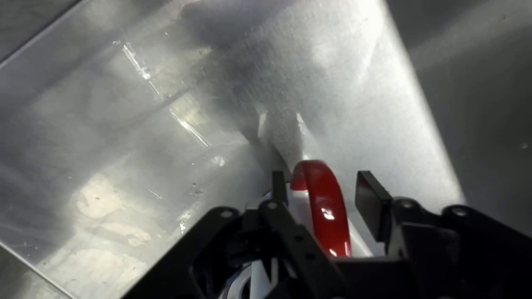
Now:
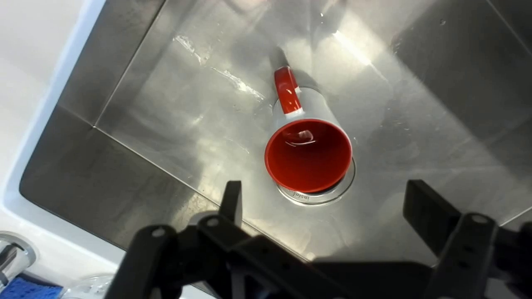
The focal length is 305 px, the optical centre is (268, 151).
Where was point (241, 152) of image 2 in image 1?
hidden
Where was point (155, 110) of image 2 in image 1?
[37, 161]
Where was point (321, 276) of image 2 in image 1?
on the gripper
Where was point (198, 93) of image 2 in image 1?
[134, 152]
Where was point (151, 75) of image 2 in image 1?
[46, 99]
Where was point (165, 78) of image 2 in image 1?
[74, 112]
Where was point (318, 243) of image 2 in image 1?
out of view
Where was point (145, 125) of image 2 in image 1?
[6, 182]
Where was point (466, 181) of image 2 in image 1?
out of view
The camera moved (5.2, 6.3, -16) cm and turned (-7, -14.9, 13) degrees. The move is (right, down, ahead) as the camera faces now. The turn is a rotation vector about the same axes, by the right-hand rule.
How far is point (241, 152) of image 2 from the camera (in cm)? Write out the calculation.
Match in image 1: hidden, so can't triangulate
Depth ≈ 43.3 cm
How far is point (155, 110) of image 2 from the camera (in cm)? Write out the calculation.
Match in image 1: (37, 161)
Lens distortion: small
With the camera's turn undone = (37, 161) rotated by (7, 14.9, -13) degrees = (146, 161)
Parallax in y = 161 − 110 = 51 px
Pixels from centre = 161 − 151 = 10 px
Depth = (focal length × move down − pixels from centre × move ahead) / parallax = (305 × 6.3 − 10 × (-16)) / 51 = (1921.5 − (-160)) / 51 = 2081.5 / 51 = 40.8 cm
